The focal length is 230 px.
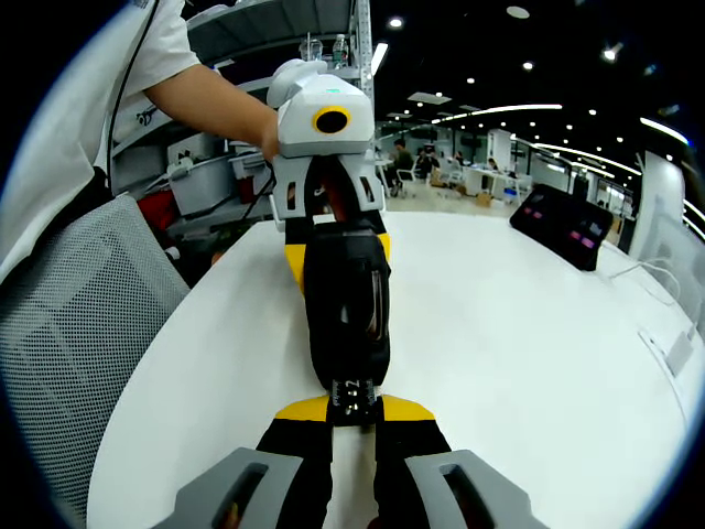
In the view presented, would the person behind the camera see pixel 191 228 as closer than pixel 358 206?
No

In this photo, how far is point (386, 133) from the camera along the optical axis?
4848 millimetres

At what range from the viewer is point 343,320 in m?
0.12

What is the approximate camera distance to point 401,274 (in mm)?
258

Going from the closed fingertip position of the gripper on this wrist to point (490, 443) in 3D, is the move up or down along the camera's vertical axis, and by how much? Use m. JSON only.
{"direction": "down", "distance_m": 0.032}

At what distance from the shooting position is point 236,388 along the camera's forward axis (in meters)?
0.13

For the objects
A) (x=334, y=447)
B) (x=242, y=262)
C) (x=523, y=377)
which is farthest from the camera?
(x=242, y=262)

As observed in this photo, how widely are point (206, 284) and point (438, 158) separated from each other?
558.8 centimetres

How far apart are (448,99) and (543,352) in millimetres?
5685

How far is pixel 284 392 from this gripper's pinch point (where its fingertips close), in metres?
0.05

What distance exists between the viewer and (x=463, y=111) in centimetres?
401.1

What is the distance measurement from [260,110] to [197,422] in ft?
1.02

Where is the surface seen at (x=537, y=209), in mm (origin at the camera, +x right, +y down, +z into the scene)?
(396, -155, 378)

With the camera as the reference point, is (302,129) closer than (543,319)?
Yes

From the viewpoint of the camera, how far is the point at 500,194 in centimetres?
365.7

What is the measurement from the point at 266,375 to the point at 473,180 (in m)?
4.78

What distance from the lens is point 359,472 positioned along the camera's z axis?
0.296ft

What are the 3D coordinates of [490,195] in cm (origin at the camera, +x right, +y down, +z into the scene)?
(253.3, -160.2, 363.2)

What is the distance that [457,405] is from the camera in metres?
0.12

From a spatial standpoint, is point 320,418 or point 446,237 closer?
point 320,418

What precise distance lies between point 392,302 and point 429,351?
6.6 cm

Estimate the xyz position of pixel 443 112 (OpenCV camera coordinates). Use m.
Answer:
(2.154, -4.124, 4.327)

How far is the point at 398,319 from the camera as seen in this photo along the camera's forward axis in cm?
19.6

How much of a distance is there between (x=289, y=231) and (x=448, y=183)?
15.975 feet

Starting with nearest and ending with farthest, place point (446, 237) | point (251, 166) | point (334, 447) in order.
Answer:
point (334, 447)
point (446, 237)
point (251, 166)

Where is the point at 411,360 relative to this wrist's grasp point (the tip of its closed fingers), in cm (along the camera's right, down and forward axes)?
(3.6, -0.5, 3.0)

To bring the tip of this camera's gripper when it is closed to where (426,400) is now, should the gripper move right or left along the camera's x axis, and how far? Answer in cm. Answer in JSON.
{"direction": "right", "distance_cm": 4.0}
